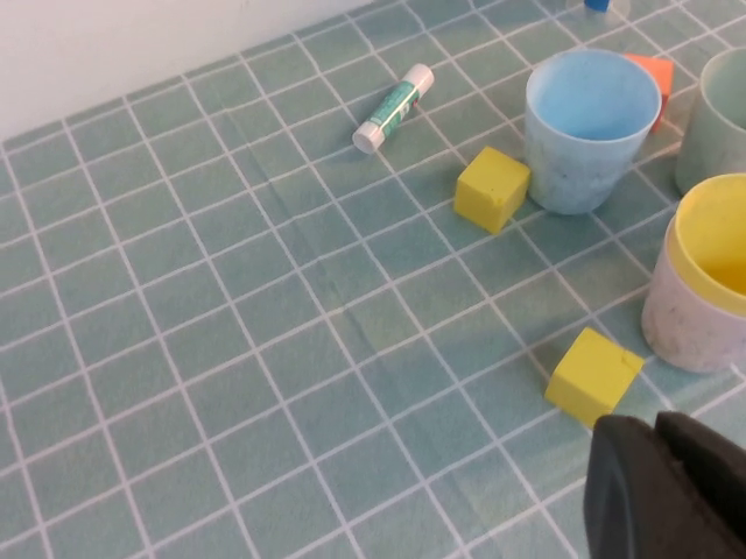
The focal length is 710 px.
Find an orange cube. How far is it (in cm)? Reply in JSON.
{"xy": [664, 69], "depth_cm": 50.8}
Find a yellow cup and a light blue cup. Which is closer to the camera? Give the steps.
Yellow cup: pixel (705, 243), depth: about 40.3 cm
Light blue cup: pixel (591, 101), depth: about 46.9 cm
Compare the depths: 40.3 < 46.9
Closer to the camera: yellow cup
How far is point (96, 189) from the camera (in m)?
0.516
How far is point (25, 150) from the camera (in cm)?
53.8
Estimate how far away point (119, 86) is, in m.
0.559
